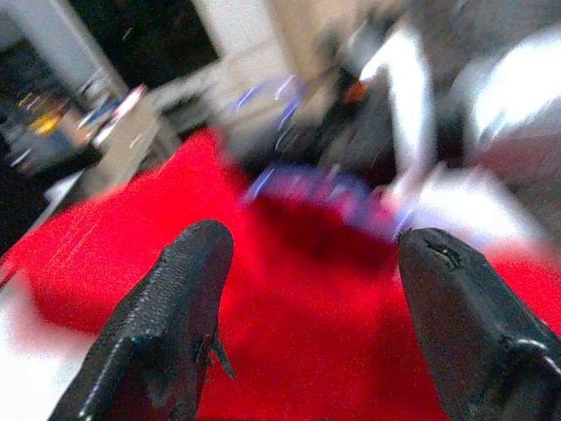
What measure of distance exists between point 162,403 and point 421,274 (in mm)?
61

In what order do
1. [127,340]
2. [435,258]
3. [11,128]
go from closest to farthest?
[127,340] < [435,258] < [11,128]

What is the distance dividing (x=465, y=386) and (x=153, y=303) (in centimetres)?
6.0

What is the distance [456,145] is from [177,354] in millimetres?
163

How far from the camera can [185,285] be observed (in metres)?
0.066

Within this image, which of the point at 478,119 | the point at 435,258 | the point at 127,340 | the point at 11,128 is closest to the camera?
the point at 127,340

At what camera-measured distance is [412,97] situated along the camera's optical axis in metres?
0.175

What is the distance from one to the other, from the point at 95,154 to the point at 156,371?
973 millimetres

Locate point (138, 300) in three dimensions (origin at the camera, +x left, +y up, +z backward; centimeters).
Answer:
(2.6, -1.6, -6.3)

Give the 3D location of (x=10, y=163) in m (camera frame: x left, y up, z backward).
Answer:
(0.624, 0.111, -0.795)

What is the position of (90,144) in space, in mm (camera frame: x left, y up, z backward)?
(496, 174, -898)

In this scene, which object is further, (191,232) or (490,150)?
(490,150)

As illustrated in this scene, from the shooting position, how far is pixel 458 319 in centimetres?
6.8

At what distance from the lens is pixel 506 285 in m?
0.067

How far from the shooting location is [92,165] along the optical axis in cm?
89.0

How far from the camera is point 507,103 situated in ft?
0.545

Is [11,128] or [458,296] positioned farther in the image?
[11,128]

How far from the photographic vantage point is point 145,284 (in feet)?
0.215

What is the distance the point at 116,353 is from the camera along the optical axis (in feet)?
0.180

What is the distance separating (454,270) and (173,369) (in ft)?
0.188

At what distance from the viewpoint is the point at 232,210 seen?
0.626 feet

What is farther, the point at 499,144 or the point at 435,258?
the point at 499,144

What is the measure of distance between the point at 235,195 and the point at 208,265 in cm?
12.0
